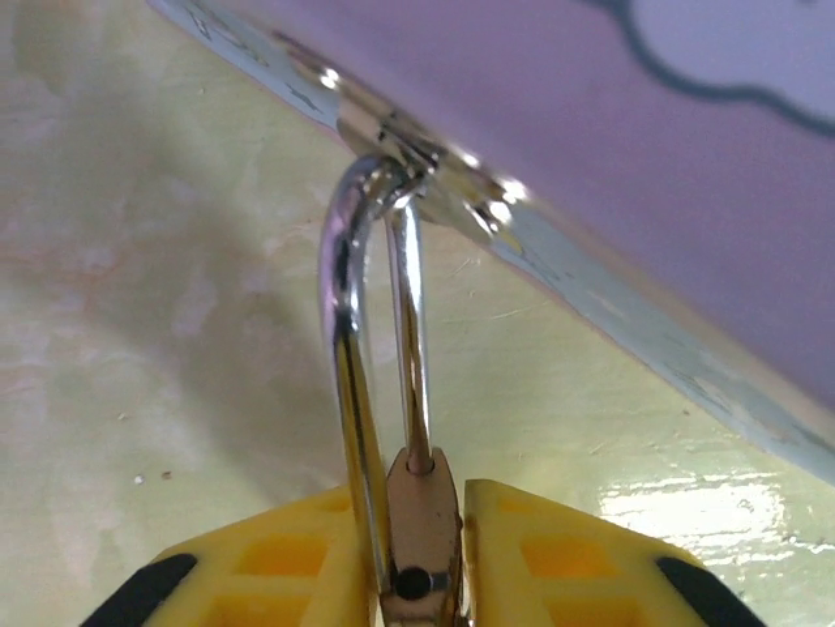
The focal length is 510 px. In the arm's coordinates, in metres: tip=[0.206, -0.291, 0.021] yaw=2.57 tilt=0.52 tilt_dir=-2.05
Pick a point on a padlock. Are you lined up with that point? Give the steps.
Padlock: pixel (419, 538)
Going straight down, the gripper lands at: (423, 473)
Gap right in the image ≈ 0.000 m
Gap up in the image ≈ -0.002 m
Image right, in the arm's axes = (cos(yaw), sin(yaw)) = (cos(2.57), sin(2.57)) = (-0.841, 0.541)
Image up, in the arm's axes = (-sin(yaw), cos(yaw)) = (-0.541, -0.841)
Move = gap right * image right + gap up * image up = 0.000 * (-0.841, 0.541) + (-0.002) * (-0.541, -0.841) = (0.001, 0.002) m
New position = tip + move = (0.206, -0.291) + (0.001, 0.002) = (0.207, -0.289) m
Length of the move = sqrt(0.001^2 + 0.002^2) = 0.002 m
Lined up (within 0.02 m)? 0.002 < 0.02, so yes
